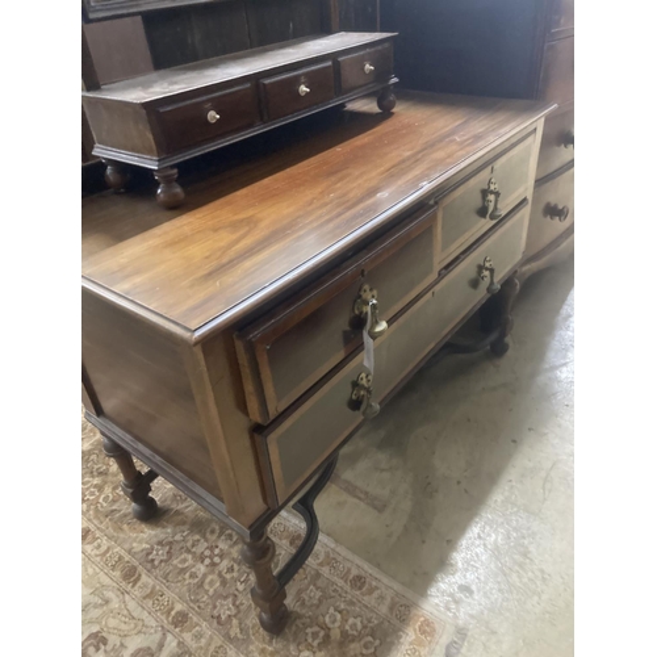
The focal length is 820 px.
The wooden drawer front located at (x=390, y=365) and the point at (x=368, y=62) sit about 54.8 cm from each other.
The brass drawer hardware located at (x=372, y=306) and the bun foot located at (x=168, y=188) sit about 33.9 cm from each other.
The point at (x=113, y=292) and the point at (x=174, y=222) sit about 18.3 cm from each other.
The camera is separated from the wooden drawer front located at (x=390, y=365) by 132.7 cm.
